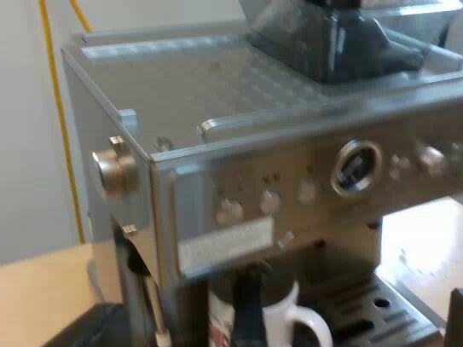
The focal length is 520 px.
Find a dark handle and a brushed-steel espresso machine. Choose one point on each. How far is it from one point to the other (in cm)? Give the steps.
Dark handle: at (246, 341), depth ≈ 34.1 cm
Brushed-steel espresso machine: at (249, 170), depth ≈ 32.3 cm
Offset in the image plane ≈ 11.2 cm
Depth offset = 34.1 − 32.3 = 1.8 cm
Straight-line distance = √(offset in the image plane² + depth offset²) = √(11.2² + 1.8²) = 11.3 cm
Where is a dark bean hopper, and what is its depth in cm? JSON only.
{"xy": [351, 34], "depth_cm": 38.6}
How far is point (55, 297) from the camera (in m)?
0.642
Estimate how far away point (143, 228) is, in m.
0.341
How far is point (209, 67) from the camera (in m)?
0.421
